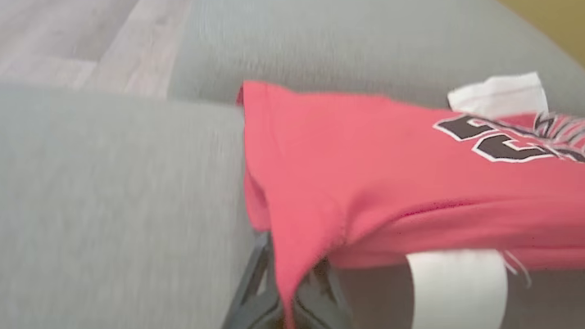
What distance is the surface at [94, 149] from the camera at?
Roughly 20.5 cm.
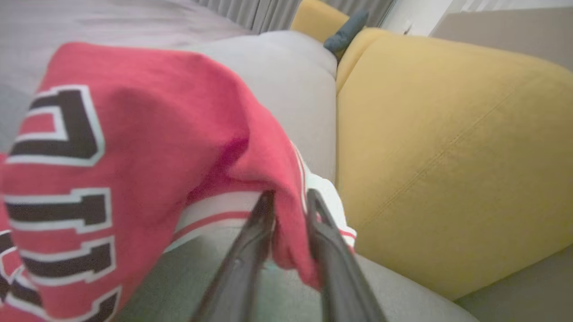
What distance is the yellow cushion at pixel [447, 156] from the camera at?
Roughly 29.2 cm.
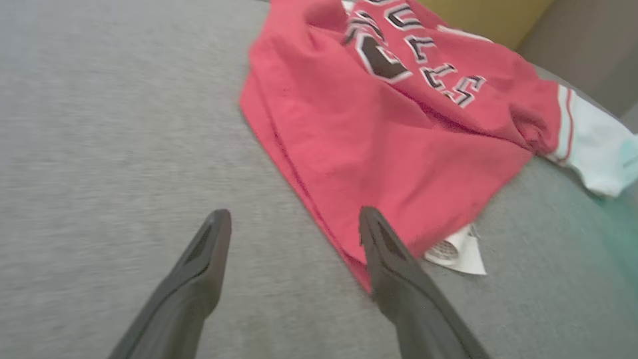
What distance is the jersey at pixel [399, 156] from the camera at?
Roughly 18.9 cm.
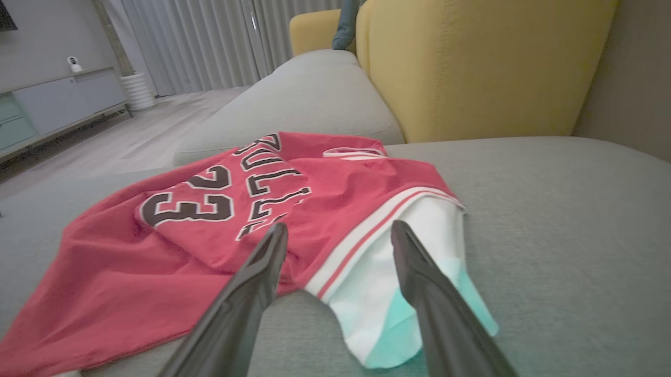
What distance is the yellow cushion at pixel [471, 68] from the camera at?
Roughly 42.9 cm.
